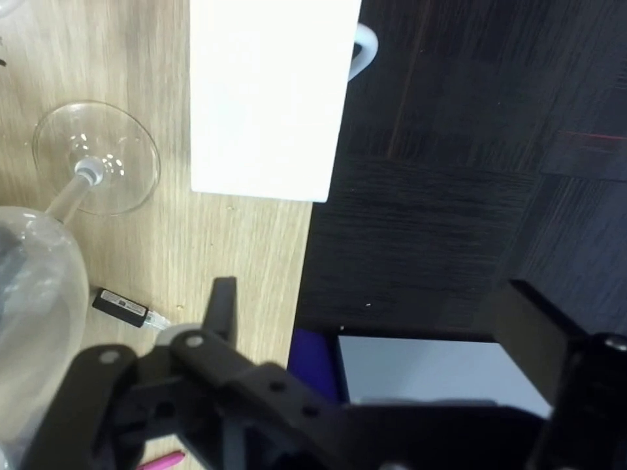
The light wood table seen at [254, 260] is how far from the camera? Write numbers in words. Answer: Three hundred forty-nine millimetres.
The white power box seen at [268, 98] and point [3, 291]: which is further from the camera? Answer: The white power box seen at [268, 98].
What depth does the camera see point [236, 422] at? Write numbers in words. Answer: Ninety-three millimetres.
